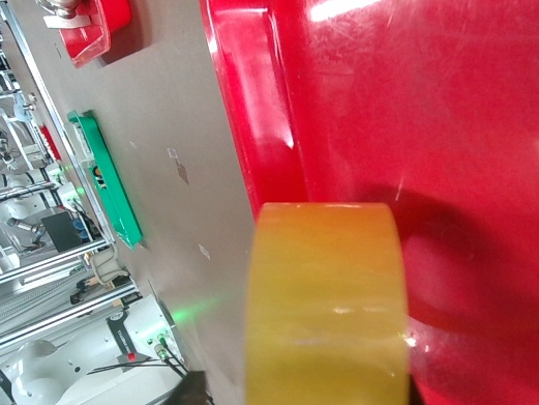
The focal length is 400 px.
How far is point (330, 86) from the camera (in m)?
0.19
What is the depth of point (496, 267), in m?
0.15
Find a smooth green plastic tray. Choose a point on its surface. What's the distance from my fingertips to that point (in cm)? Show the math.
Where the fingertips would meet: at (302, 389), depth ≈ 16.4 cm
Smooth green plastic tray: at (117, 206), depth ≈ 90.6 cm
Ahead = object depth - fingertip depth = 90.6 - 16.4 = 74.2 cm
Right of the fingertips ≈ -46.9 cm
Down from the fingertips ≈ -14.5 cm
Straight-line distance = sqrt(ahead^2 + right^2 + down^2) = sqrt(74.2^2 + (-46.9)^2 + (-14.5)^2) = 89.0 cm
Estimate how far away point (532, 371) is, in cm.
15.9
